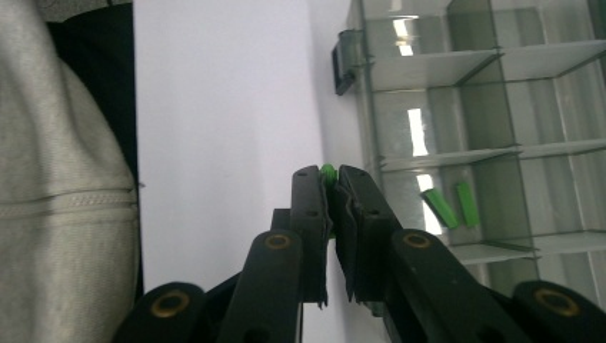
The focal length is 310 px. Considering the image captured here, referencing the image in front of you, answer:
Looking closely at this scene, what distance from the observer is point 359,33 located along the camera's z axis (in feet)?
0.498

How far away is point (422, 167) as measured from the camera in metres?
0.179

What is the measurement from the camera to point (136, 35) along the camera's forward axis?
18.7cm

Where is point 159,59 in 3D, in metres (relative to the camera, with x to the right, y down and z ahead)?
(-0.086, -0.067, 0.186)

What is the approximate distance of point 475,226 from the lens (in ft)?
0.582

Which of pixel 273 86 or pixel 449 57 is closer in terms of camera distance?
pixel 449 57

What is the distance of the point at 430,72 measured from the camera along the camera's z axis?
165 millimetres

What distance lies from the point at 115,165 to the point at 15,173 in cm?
5.6

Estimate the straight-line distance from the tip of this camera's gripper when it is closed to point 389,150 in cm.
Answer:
8.5

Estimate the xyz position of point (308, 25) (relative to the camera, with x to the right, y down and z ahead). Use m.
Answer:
(0.003, -0.090, 0.191)

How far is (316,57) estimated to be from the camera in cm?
18.9

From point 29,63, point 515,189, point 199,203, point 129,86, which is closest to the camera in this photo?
point 515,189

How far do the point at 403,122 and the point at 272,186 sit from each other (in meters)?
0.087

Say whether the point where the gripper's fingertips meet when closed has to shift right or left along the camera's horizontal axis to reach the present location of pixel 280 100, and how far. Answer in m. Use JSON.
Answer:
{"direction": "left", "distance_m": 0.022}

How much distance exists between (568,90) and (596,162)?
4.6 cm

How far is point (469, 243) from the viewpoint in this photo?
0.583 feet

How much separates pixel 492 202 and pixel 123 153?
25.0cm

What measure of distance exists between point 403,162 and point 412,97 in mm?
58

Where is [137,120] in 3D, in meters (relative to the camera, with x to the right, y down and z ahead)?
(-0.097, -0.030, 0.182)

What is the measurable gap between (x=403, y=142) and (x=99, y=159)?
0.195 m

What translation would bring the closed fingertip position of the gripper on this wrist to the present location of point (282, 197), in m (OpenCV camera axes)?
(-0.020, 0.009, 0.067)

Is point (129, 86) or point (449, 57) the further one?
point (129, 86)

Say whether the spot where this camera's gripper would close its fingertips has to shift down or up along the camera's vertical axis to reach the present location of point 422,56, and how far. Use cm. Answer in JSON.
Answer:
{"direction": "up", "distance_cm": 6.1}

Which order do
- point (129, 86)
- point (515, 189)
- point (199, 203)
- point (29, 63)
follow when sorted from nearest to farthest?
point (515, 189)
point (199, 203)
point (29, 63)
point (129, 86)

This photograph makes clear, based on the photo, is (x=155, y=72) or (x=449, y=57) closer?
(x=449, y=57)

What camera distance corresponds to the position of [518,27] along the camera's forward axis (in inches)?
7.66

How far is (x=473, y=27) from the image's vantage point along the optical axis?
6.57 inches
